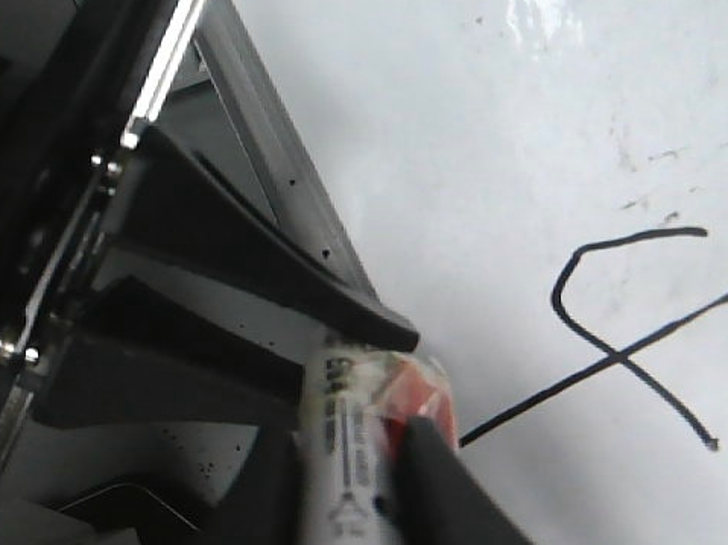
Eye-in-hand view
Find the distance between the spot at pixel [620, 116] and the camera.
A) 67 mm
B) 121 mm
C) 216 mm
C)

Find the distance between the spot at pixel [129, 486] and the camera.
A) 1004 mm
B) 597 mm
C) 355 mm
A)

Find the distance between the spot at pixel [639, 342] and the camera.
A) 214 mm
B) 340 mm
A)

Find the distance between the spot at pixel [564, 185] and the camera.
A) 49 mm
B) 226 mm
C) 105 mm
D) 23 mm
B)

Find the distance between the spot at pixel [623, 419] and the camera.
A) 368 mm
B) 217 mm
B)

